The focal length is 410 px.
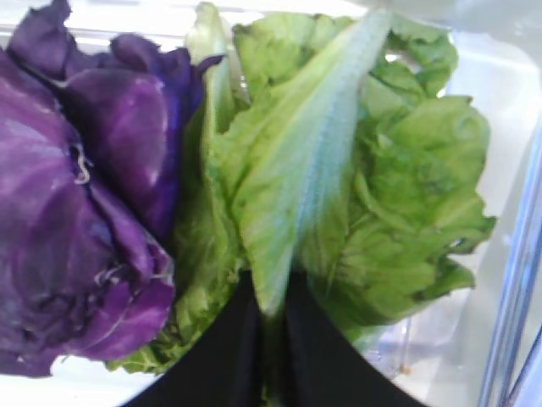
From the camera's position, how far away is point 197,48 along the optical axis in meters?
0.11

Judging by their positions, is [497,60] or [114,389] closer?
[497,60]

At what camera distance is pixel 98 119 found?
101 millimetres

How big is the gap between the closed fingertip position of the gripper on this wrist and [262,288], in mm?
24

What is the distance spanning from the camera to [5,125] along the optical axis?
9.4 cm

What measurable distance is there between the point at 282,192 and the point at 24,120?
0.06m

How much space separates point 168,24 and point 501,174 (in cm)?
11.2

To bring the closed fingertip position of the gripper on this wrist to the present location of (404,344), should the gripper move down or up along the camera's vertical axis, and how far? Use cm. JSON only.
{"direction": "down", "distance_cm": 2.1}

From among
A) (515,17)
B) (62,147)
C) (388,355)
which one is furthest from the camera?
(388,355)

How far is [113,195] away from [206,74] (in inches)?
1.55

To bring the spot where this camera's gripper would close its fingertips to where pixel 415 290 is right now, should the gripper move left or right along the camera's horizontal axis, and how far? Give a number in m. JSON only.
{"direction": "right", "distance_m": 0.037}

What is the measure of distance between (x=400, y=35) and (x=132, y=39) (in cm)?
7.1

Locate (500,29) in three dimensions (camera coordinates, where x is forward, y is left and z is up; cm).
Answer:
(12.0, -6.5, 4.6)

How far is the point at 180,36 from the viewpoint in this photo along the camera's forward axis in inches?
4.91

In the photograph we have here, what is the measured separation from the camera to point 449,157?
0.359 ft

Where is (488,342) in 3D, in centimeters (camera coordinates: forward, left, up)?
(14.3, -7.4, -5.2)

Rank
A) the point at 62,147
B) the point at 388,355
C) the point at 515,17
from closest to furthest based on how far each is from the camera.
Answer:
the point at 62,147, the point at 515,17, the point at 388,355

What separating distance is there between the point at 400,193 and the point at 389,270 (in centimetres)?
2.0

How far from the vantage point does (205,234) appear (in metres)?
0.11

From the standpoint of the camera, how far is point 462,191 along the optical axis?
108mm

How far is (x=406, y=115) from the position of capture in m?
0.11

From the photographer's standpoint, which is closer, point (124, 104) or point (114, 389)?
point (124, 104)

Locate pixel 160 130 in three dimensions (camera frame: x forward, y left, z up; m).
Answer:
(0.102, 0.028, 0.015)

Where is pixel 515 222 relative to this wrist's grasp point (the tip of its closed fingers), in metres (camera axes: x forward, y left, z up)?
(0.014, -0.077, 0.023)

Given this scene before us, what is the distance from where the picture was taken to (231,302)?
0.10m

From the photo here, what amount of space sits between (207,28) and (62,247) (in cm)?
6.8

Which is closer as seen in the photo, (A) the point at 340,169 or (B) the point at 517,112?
(A) the point at 340,169
